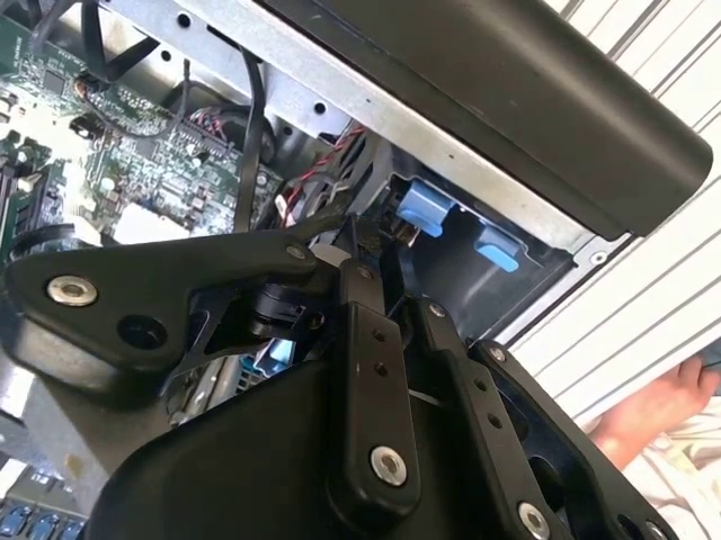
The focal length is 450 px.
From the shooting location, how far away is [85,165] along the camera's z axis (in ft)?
0.950

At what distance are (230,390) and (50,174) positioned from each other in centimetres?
18.9

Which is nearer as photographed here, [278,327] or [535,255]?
[278,327]

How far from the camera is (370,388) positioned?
76 millimetres

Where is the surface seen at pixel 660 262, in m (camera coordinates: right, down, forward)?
(0.234, -0.005, 0.344)

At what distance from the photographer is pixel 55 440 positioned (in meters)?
0.063

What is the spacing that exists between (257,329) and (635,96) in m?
0.119

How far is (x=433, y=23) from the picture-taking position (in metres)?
0.108

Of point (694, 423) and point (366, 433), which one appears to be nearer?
point (366, 433)

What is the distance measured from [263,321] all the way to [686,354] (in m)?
0.439

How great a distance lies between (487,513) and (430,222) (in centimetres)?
9.7

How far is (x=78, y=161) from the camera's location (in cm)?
28.8

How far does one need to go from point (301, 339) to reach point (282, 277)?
1.8cm

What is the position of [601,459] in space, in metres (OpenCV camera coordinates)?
(0.050, 0.040, 0.092)

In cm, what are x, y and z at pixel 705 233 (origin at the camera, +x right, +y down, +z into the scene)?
(25.7, -2.7, 32.8)

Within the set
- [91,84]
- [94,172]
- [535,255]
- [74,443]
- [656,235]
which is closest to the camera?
[74,443]

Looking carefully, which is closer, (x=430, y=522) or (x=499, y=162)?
(x=430, y=522)

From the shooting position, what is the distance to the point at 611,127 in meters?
0.122

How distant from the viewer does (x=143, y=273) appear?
78mm

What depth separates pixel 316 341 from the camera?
0.111 m

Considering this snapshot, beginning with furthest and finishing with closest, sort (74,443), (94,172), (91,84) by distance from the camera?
(94,172)
(91,84)
(74,443)

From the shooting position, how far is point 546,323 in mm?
386

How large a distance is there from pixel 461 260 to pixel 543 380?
26.2 cm
